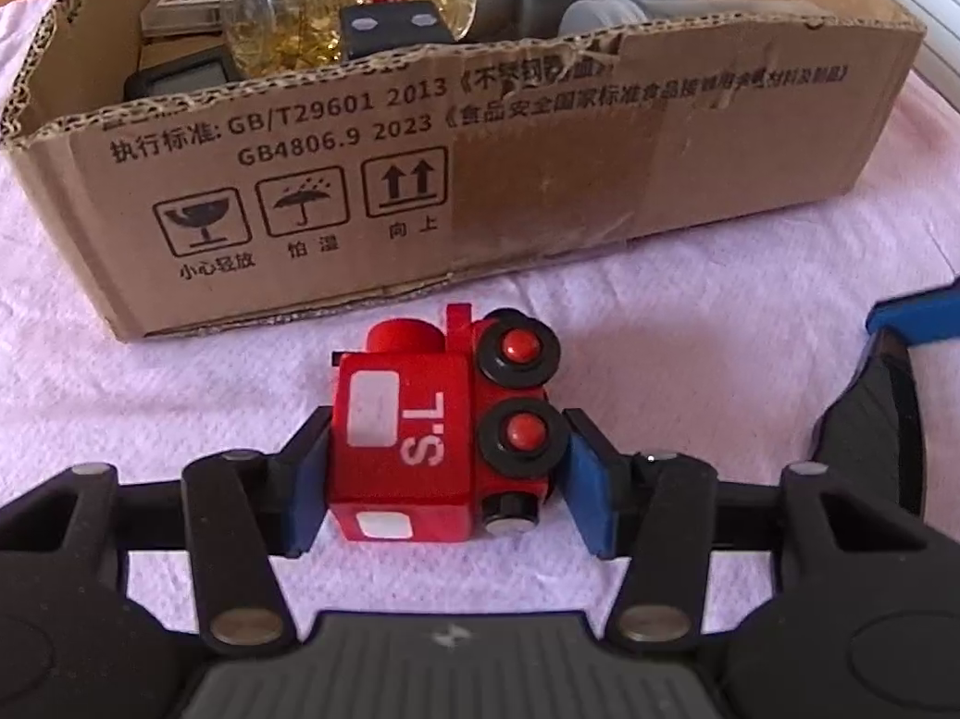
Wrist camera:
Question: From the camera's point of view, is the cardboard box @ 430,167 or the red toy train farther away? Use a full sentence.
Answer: Of the pair the red toy train and the cardboard box @ 430,167, the one farther out is the cardboard box.

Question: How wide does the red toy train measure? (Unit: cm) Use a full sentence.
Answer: To grasp the red toy train, the gripper must open about 5 cm.

